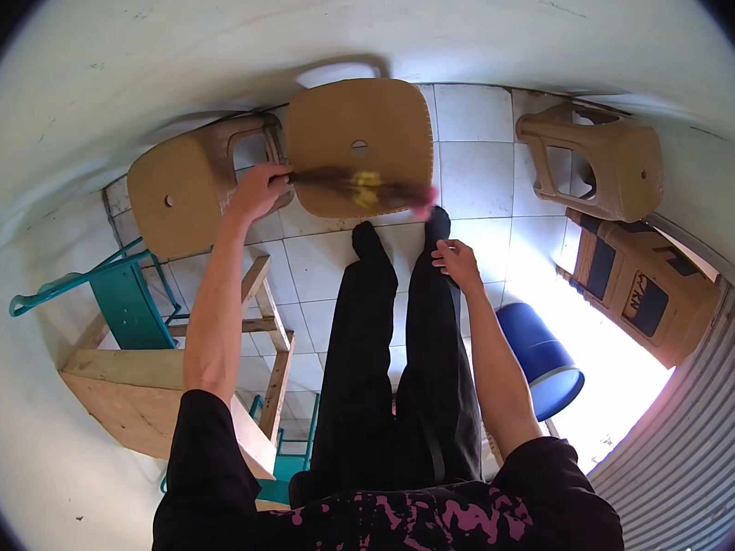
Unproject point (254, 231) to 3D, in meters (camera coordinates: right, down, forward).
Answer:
(-0.449, -0.176, 1.048)

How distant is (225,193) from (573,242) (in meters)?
1.26

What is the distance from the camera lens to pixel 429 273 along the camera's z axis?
0.94m

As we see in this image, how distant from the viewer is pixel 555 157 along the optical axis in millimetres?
869

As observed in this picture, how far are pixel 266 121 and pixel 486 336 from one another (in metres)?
0.86

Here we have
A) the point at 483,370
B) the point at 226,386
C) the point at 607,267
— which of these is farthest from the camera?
the point at 607,267

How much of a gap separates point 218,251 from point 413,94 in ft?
1.39

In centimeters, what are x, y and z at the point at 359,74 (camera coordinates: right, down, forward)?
(-2.4, -52.5, 59.7)

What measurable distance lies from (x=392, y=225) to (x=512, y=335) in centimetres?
65.6

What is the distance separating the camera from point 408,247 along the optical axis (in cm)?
104.9

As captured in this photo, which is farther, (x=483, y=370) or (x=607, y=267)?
(x=607, y=267)

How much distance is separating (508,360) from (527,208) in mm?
836

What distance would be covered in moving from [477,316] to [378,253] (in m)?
0.60

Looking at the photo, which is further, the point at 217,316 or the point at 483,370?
the point at 483,370

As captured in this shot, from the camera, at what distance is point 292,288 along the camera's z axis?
1.15 m

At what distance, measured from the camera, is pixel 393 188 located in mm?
507

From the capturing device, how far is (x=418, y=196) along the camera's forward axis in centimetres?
51.2

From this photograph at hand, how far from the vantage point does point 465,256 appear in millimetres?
547

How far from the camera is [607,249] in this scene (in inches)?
29.26

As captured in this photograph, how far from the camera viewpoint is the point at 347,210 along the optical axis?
0.54m

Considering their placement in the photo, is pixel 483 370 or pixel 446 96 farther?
pixel 446 96

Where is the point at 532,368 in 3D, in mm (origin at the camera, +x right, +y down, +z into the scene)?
(588, 328, 841)

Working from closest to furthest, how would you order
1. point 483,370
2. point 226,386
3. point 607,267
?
point 226,386
point 483,370
point 607,267
